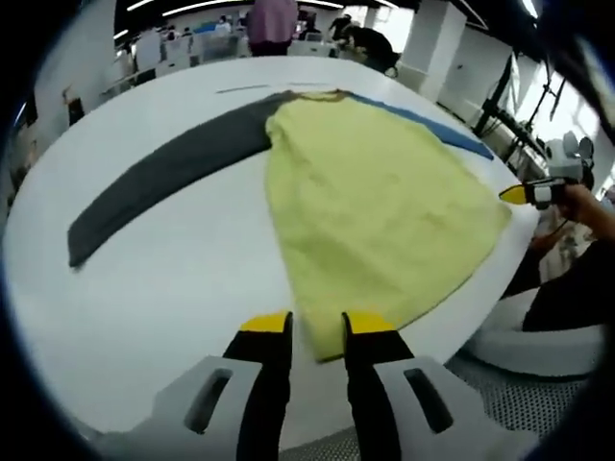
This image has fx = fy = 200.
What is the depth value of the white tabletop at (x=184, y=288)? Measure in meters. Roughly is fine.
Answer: 0.12 meters
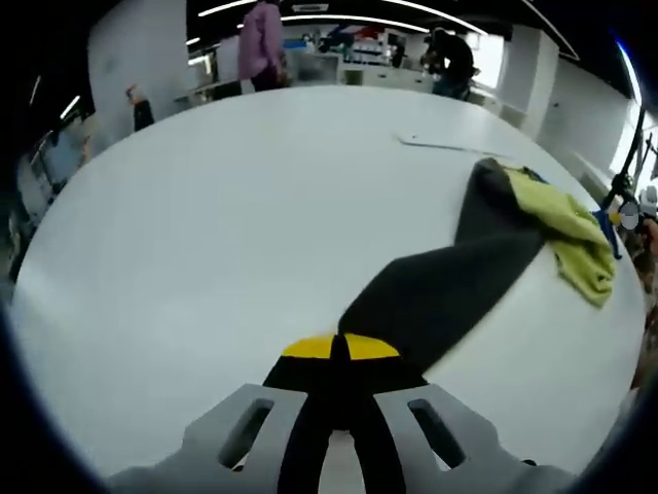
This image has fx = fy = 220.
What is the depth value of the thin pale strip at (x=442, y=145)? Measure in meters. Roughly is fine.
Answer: 0.33 meters
